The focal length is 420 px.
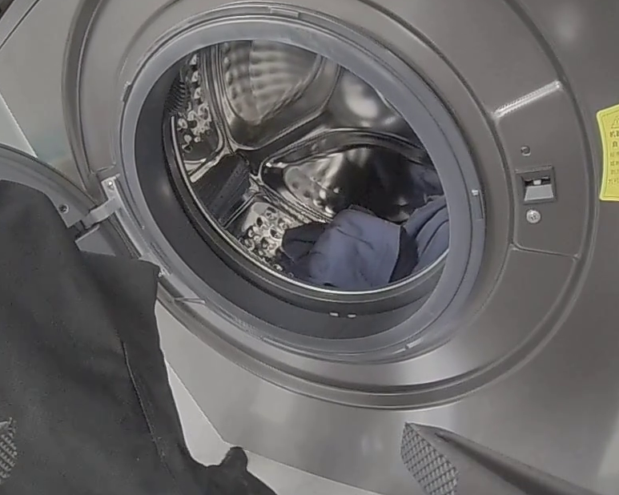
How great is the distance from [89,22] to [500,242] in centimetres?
35.0

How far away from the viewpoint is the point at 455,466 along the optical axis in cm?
8.9

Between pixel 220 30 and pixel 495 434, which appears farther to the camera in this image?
pixel 495 434

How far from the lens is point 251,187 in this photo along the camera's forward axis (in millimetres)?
702

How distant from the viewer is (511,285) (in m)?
0.284

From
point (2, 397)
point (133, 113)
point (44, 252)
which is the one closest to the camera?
point (2, 397)

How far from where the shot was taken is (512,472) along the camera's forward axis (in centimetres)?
7.8

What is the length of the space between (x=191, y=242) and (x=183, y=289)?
0.193 ft

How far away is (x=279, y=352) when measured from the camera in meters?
0.453

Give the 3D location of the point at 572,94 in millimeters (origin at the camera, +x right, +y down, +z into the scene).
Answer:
(139, -74, 198)

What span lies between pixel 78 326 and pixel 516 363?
31.4 centimetres

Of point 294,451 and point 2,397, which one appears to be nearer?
point 2,397

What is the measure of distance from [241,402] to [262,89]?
45.6cm

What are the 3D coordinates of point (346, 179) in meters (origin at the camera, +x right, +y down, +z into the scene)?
(0.063, -0.112, 0.702)

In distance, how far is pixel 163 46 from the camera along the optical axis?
0.270 metres

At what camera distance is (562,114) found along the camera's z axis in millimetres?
207

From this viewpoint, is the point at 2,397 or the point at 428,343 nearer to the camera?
the point at 2,397

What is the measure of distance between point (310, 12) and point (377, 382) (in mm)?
330

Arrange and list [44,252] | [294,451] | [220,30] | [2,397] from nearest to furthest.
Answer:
[2,397]
[44,252]
[220,30]
[294,451]

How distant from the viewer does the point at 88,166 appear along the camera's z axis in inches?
15.94

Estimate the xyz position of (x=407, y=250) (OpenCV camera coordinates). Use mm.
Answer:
(129, 4, 556)

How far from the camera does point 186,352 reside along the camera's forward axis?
536 millimetres

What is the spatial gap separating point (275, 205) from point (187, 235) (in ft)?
0.911
